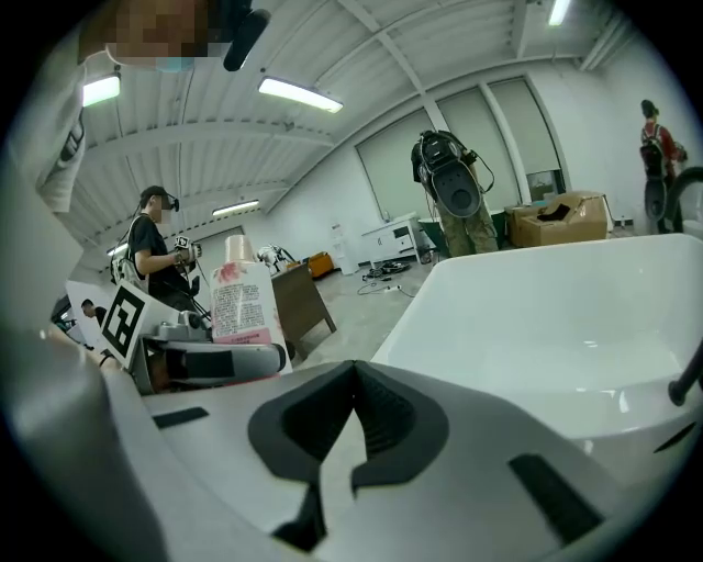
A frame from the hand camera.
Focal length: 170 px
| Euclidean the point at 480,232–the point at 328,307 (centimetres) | 209 |
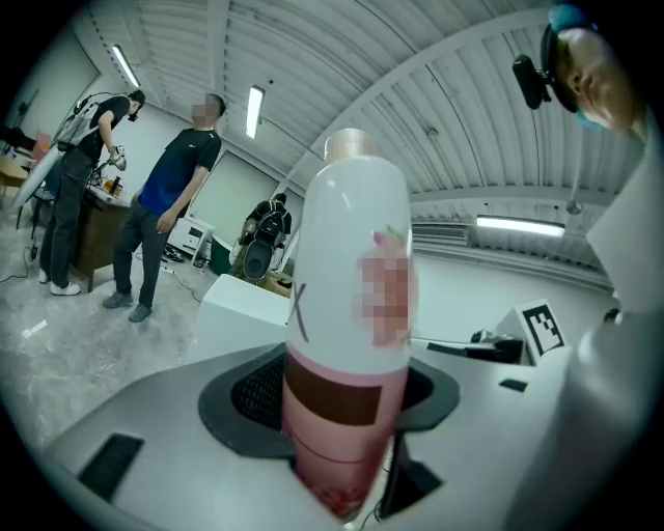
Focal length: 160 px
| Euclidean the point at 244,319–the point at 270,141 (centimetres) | 358 |
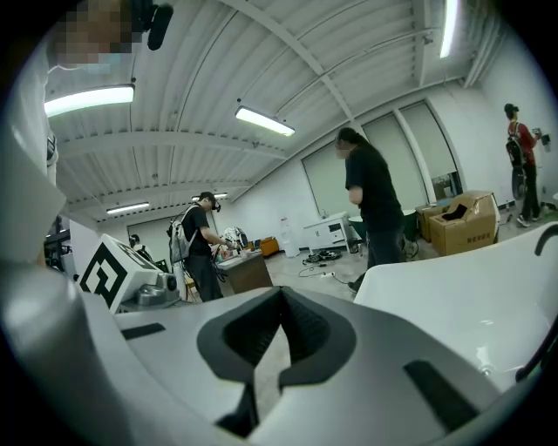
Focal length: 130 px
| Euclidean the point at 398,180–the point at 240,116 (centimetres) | 324 |
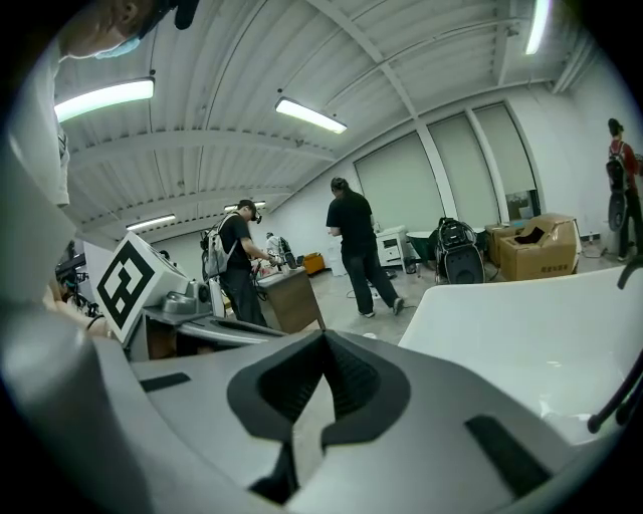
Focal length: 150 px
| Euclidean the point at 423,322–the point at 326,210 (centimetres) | 408 |
